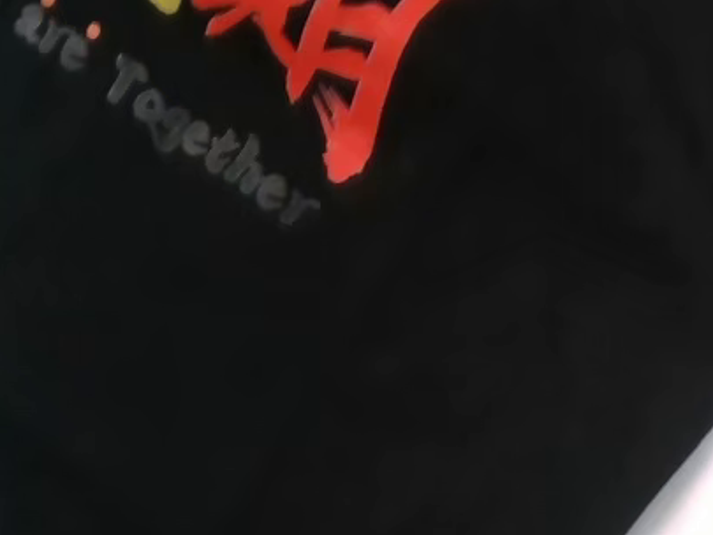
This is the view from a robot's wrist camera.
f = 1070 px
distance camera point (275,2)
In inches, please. 11.0 in
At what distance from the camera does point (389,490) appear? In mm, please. 276 mm
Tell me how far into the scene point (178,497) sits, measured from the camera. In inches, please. 11.6 in
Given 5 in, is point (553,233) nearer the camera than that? No
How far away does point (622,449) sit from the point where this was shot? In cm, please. 25.7 cm
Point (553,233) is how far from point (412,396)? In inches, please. 2.2 in
